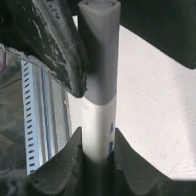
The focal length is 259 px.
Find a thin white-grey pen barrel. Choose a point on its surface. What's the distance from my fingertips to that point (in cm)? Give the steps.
Where the fingertips would meet: at (99, 133), depth ≈ 14.9 cm
Thin white-grey pen barrel: at (99, 117), depth ≈ 8.7 cm
Forward = object depth - fingertip depth = 8.7 - 14.9 = -6.2 cm
Right of the fingertips ≈ 0.1 cm
Down from the fingertips ≈ -1.3 cm
Straight-line distance = sqrt(forward^2 + right^2 + down^2) = sqrt((-6.2)^2 + 0.1^2 + (-1.3)^2) = 6.3 cm
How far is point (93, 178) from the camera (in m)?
0.102
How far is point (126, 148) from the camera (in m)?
0.108
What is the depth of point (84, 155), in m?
0.104
